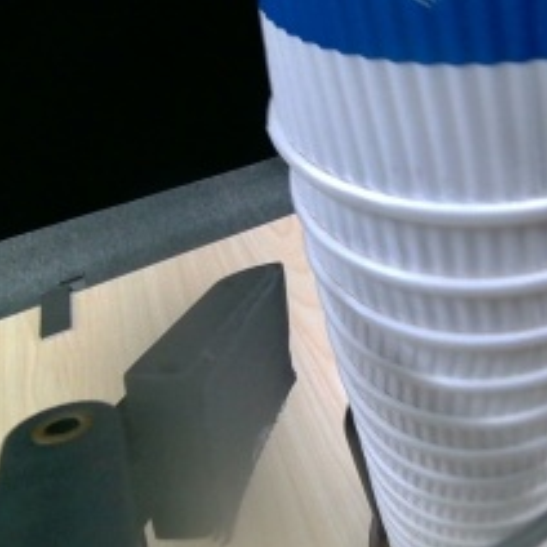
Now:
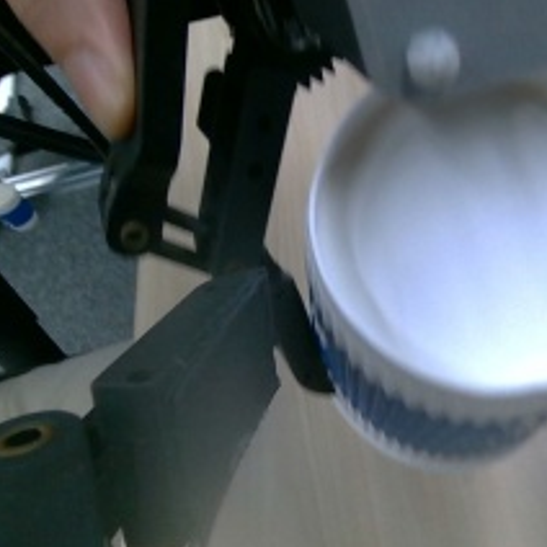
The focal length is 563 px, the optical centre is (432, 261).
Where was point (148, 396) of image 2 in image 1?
on the gripper
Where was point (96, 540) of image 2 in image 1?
on the gripper
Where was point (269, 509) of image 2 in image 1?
out of view
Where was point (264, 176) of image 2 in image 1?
moved
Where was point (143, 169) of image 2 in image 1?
moved
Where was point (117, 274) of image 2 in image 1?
out of view
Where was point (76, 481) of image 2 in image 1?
on the gripper
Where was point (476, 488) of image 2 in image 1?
out of view
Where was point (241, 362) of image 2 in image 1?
on the gripper
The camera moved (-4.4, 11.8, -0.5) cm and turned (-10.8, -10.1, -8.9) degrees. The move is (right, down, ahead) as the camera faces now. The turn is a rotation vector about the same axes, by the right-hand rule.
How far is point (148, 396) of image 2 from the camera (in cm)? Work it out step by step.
Same point in image 1: it moves with the camera, so can't triangulate
Depth ≈ 6.3 cm
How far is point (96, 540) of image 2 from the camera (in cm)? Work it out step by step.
Same point in image 1: it moves with the camera, so can't triangulate
Depth ≈ 4.8 cm
